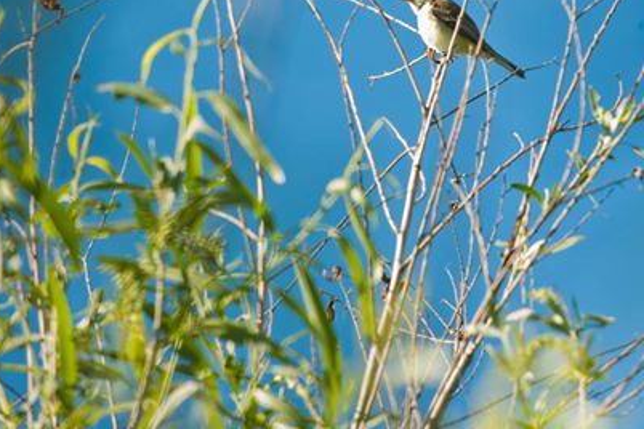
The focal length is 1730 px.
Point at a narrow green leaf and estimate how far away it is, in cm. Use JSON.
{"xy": [63, 340], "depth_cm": 128.6}
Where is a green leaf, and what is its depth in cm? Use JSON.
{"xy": [322, 341], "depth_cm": 129.9}
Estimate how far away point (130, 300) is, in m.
1.30
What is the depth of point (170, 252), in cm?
129.5
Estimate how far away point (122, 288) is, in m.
1.30
